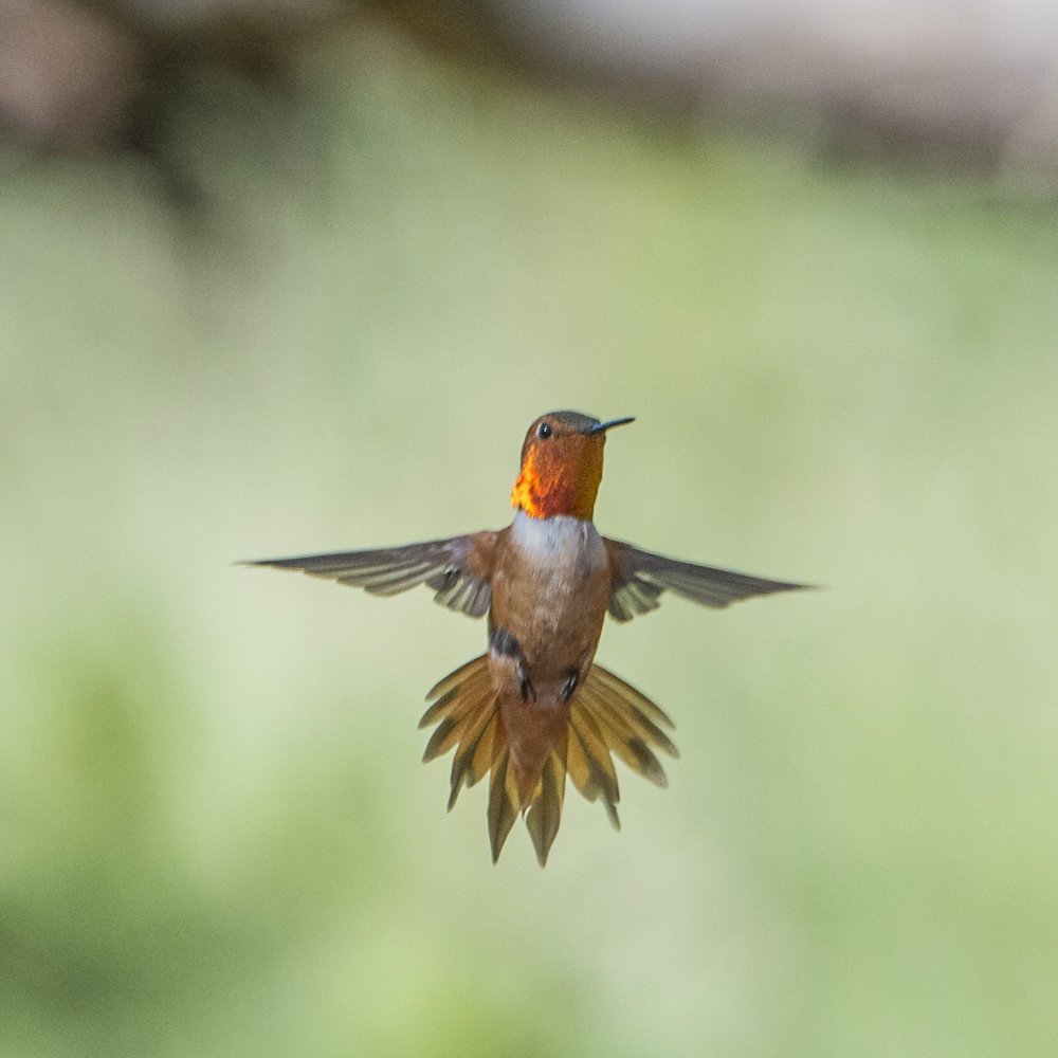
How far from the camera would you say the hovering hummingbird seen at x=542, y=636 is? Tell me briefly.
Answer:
Roughly 25.3 centimetres from the viewpoint.
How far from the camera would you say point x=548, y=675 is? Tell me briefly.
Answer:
Roughly 26.0 centimetres from the viewpoint.
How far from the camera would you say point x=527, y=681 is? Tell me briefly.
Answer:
Roughly 25.9 centimetres from the viewpoint.
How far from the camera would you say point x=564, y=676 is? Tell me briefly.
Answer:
Roughly 26.1 centimetres from the viewpoint.
